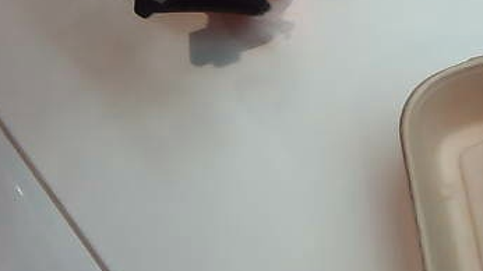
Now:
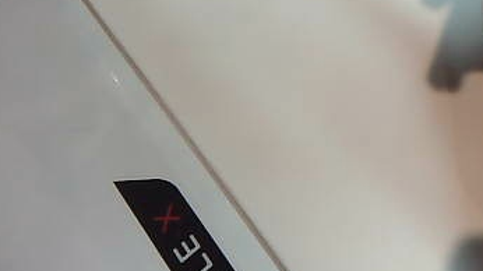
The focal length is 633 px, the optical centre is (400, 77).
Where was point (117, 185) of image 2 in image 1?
out of view
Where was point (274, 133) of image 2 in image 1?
[195, 257]
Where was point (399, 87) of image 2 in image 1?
[321, 205]
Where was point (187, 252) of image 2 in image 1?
out of view
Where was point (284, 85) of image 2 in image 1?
[206, 207]
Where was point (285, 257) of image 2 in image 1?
out of view
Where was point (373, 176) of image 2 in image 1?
out of view
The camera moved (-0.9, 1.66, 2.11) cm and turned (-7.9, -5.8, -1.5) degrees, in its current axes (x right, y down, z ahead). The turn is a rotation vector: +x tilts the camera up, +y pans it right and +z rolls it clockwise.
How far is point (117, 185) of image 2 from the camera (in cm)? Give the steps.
Match in image 1: out of view, so can't triangulate
Depth: about 37.4 cm
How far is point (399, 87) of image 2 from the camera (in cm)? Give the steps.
Match in image 1: (321, 205)
Lens distortion: small
With the camera's turn undone = (321, 205) rotated by (7.9, 5.8, 1.5) degrees = (384, 114)
Disparity in y = 114 - 87 = 27 px
Pixels from centre = 114 - 77 = 37 px
Depth = (focal length * move down - pixels from centre * move ahead) / disparity = (633 * 1.66 - 37 * 2.11) / 27 = (1050.78 - 78.07) / 27 = 972.71 / 27 = 36.0 cm
